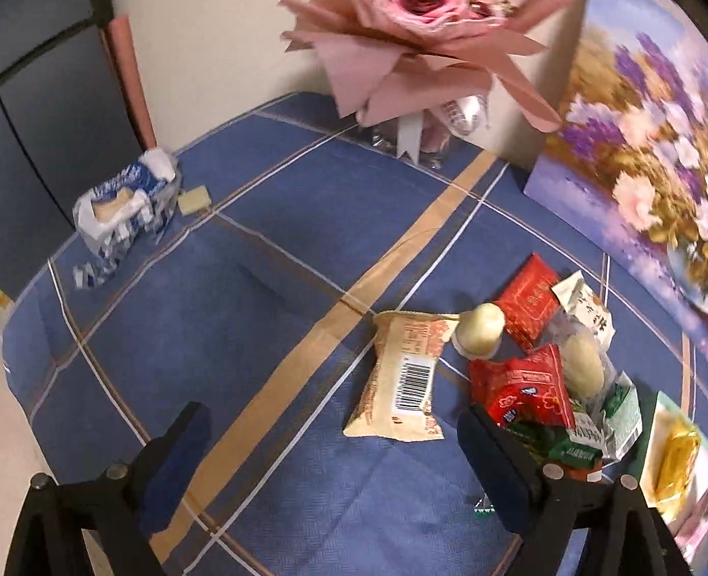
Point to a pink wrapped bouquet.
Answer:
(415, 36)

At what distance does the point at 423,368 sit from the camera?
19.4 cm

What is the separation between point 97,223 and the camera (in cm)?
27.6

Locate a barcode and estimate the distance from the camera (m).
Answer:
[402,376], 0.192 m

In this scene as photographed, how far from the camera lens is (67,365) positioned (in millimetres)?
211

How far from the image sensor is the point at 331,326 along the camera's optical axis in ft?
0.831

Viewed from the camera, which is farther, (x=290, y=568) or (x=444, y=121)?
(x=444, y=121)

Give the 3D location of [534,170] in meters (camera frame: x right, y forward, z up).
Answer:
(0.250, 0.359, 0.167)

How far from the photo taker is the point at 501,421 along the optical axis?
0.191 metres

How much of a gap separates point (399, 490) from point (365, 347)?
0.374 ft

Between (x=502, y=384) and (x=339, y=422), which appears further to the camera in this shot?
(x=339, y=422)

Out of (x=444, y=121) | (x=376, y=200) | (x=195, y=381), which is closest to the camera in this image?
(x=195, y=381)

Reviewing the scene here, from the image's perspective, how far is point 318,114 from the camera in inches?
19.29

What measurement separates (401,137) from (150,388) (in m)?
0.374

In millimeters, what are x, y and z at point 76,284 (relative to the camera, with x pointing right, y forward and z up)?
(-292, 234, 12)

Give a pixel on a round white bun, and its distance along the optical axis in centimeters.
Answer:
[478,326], 22.9 centimeters

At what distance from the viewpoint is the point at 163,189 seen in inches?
12.22

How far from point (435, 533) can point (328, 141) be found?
0.479 m

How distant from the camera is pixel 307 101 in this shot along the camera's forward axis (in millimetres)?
527

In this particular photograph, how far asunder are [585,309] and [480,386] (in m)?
0.165
